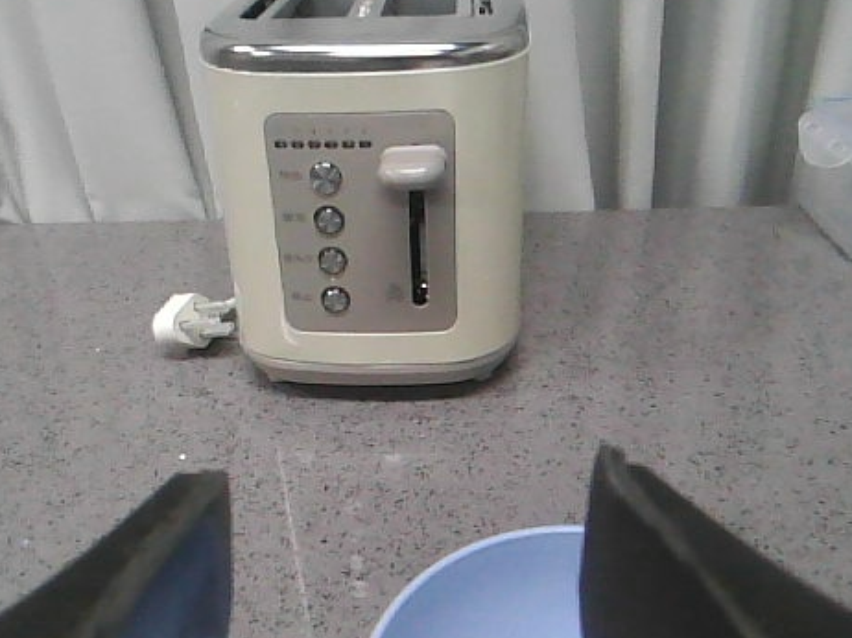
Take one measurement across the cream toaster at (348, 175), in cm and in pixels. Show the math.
True span ≈ 14.2 cm
Edges: (213, 175), (520, 175)
Apparent span = 520 - 213 = 307 px
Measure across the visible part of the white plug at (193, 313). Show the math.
True span ≈ 3.0 cm
Edges: (193, 294), (193, 347)
Apparent span = 347 - 294 = 53 px
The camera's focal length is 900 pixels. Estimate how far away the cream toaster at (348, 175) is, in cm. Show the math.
Depth = focal length × true span / apparent span = 900 × 14.2 / 307 = 41.6 cm
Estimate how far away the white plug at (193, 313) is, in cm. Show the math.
Depth = focal length × true span / apparent span = 900 × 3.0 / 53 = 50.9 cm
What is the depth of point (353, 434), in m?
0.443
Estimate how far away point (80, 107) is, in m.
0.649
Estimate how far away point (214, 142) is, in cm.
41.2
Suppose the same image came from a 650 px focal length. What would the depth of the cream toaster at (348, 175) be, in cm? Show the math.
Depth = focal length × true span / apparent span = 650 × 14.2 / 307 = 30.1 cm
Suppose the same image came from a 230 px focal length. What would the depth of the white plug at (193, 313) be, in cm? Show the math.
Depth = focal length × true span / apparent span = 230 × 3.0 / 53 = 13.0 cm
